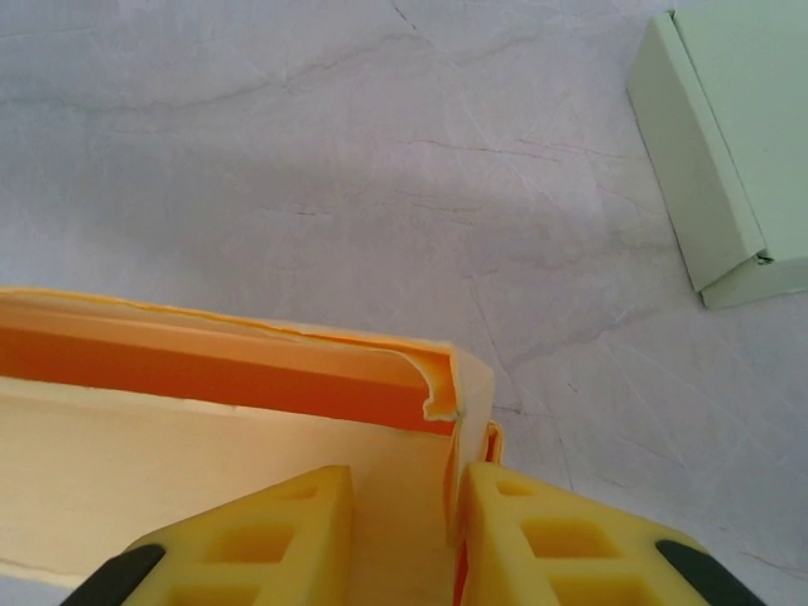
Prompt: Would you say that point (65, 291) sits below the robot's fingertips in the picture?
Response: No.

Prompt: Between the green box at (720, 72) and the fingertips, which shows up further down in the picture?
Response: The fingertips are further down in the picture.

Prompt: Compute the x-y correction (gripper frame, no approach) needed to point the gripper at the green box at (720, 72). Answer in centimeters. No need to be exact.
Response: Go 11cm right and 7cm up.

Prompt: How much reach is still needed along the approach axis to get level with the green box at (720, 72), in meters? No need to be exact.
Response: That'd be 0.12m.

